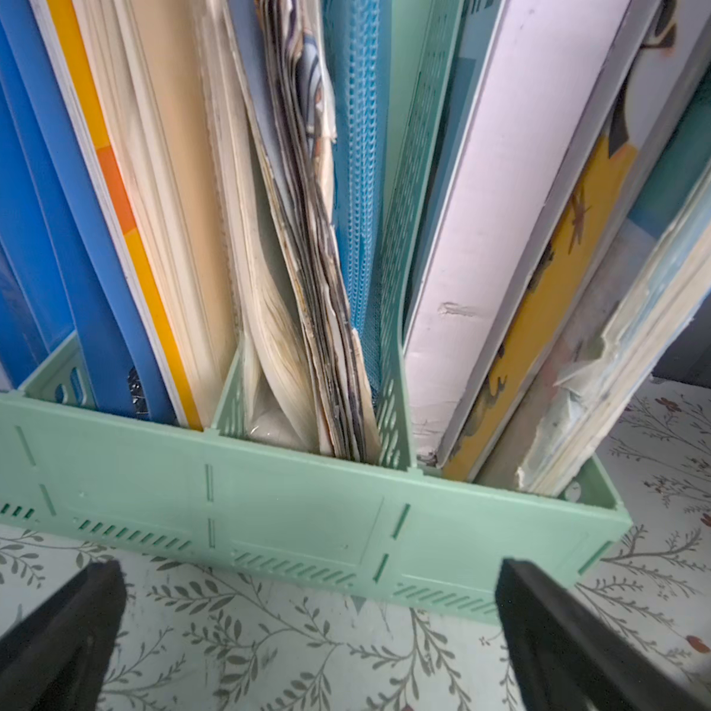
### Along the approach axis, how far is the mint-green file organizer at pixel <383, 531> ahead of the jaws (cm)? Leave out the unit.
5.5

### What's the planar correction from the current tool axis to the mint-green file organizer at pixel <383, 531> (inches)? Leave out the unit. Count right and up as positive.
[1.3, -1.9]

